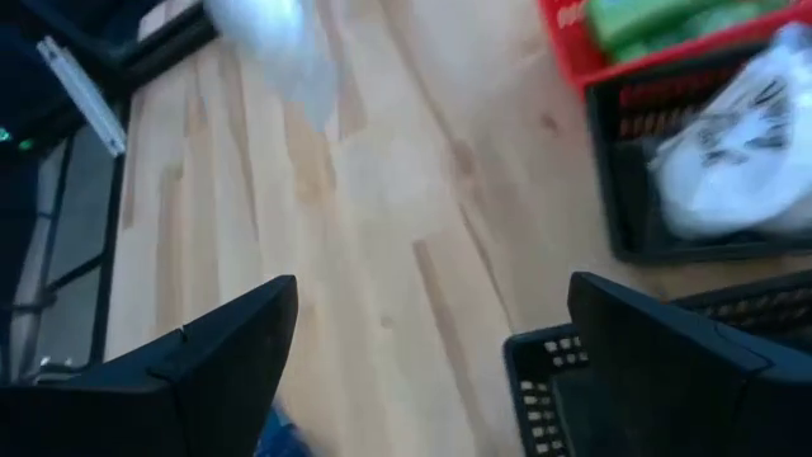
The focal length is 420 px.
> To tow the white pouch at (731,169) closer to the centre of the photo, which side of it should the rope be tied to, left or right?
(1) left (2) right
(1) left
> Were the white pouch at (731,169) exchanged with an item placed at the very middle of the picture, in which direction, right or left, would the white pouch at (731,169) be carried?
(1) left (2) right
(1) left
> To look directly at the black slotted basket at (765,306), should a person sharing the camera's viewpoint turn left or right?
(1) left (2) right
(2) right
